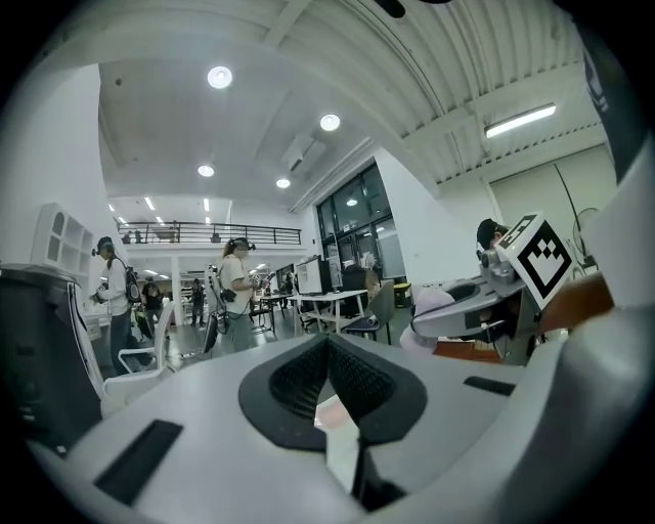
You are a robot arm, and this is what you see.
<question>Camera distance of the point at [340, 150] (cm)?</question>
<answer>465.0 cm</answer>
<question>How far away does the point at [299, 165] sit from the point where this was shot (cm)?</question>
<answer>485.2 cm</answer>
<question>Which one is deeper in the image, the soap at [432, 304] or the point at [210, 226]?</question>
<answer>The point at [210, 226]</answer>
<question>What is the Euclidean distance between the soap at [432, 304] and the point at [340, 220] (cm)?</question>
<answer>570.7 cm</answer>
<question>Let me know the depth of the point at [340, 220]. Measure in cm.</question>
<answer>565.8 cm</answer>
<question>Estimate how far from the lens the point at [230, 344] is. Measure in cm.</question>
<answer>229.5 cm</answer>
